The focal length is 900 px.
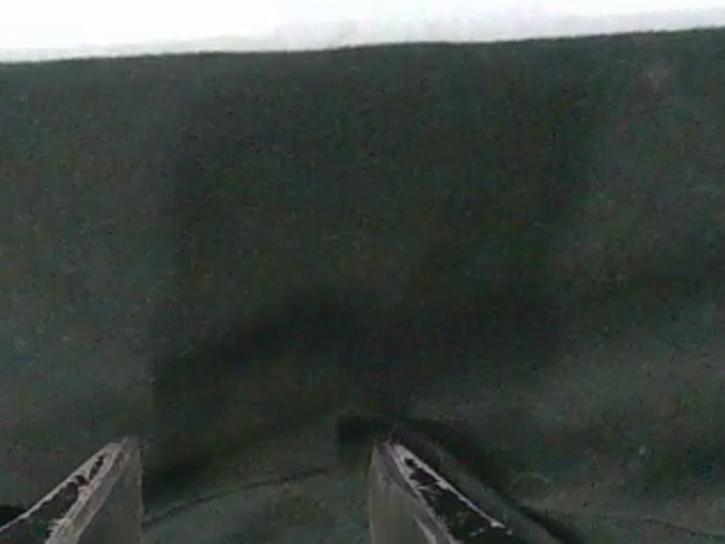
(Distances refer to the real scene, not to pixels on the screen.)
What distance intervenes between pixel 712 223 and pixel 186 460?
0.327ft

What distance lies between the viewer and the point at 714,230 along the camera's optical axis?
142mm

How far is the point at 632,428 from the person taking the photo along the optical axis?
0.503 ft

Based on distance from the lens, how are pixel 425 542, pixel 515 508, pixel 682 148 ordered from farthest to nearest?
pixel 515 508, pixel 682 148, pixel 425 542

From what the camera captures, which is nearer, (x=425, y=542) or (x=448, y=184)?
(x=425, y=542)

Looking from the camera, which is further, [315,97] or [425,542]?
[315,97]

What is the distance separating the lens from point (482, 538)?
0.098m

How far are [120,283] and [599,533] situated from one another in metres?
0.097

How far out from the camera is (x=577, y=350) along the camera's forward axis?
0.151m

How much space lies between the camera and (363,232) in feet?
0.494

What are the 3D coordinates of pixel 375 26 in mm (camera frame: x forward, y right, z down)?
(145, 2, -38)

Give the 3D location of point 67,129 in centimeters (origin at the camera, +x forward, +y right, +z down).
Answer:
(15.0, -5.0, -2.4)

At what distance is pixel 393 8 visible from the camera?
0.472 feet

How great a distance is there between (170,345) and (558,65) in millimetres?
80

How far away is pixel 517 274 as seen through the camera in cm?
15.0

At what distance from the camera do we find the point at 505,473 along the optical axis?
0.524ft

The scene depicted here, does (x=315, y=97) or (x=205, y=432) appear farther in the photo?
(x=205, y=432)

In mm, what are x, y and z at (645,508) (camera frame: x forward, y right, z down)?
(158, 49, 41)

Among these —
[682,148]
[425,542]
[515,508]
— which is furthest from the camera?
[515,508]

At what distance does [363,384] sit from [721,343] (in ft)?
0.190

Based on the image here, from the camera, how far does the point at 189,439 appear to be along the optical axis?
16.8cm

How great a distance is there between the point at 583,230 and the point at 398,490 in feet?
0.175

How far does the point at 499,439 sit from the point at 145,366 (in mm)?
65
